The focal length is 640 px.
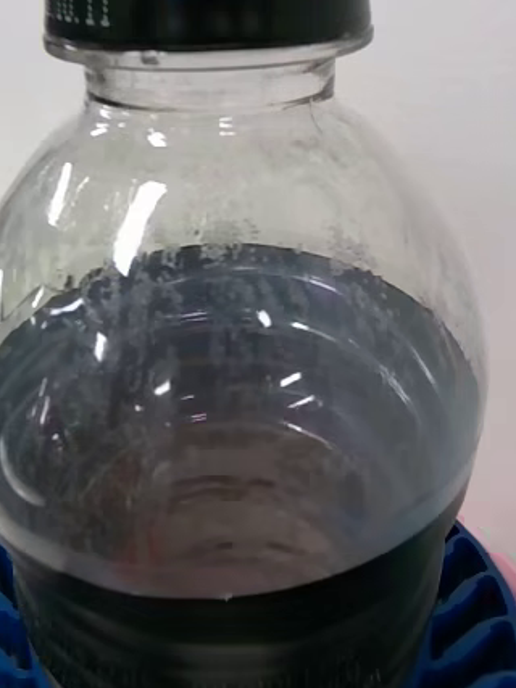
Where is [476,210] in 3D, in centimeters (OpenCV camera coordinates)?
(9.8, -6.0, 28.6)

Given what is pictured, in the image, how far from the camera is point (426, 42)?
0.271 metres

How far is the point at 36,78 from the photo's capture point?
20.26 inches

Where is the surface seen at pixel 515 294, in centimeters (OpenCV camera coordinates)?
(11.5, -2.3, 28.9)

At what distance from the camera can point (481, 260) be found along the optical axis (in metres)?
0.295

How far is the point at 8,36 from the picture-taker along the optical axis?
0.522 meters

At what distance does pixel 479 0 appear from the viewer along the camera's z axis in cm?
25.0

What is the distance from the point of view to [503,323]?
30.0 centimetres

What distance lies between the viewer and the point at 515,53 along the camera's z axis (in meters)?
0.249

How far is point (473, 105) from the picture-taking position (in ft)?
0.880
